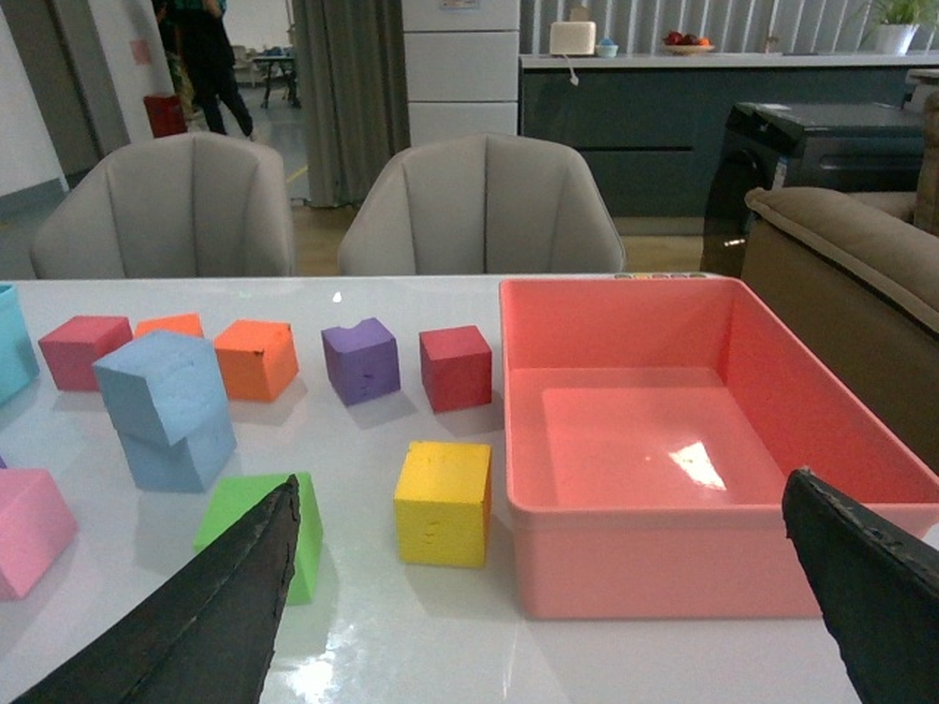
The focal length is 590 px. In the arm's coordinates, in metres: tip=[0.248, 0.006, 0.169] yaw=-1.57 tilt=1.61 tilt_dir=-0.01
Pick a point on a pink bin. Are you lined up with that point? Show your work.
Pink bin: pixel (660, 565)
Going straight down, the gripper lands: below the picture
Offset right in the picture ≈ 0.096 m
Offset up in the picture ≈ 0.164 m
Picture right, in the arm's axes = (cos(yaw), sin(yaw)) = (cos(-1.57), sin(-1.57)) = (0.001, -1.000)
Picture up, in the arm's axes = (-sin(yaw), cos(yaw)) = (1.000, 0.001)
Move = offset right × picture right + offset up × picture up = 0.096 × (0.001, -1.000) + 0.164 × (1.000, 0.001) = (0.164, -0.096) m
New position = tip + move = (0.248, 0.006) + (0.164, -0.096) = (0.412, -0.090) m
Distance to move = √(0.164² + (-0.096)²) = 0.190 m
Lined up (within 0.02 m)? 0.190 ≥ 0.02, so no
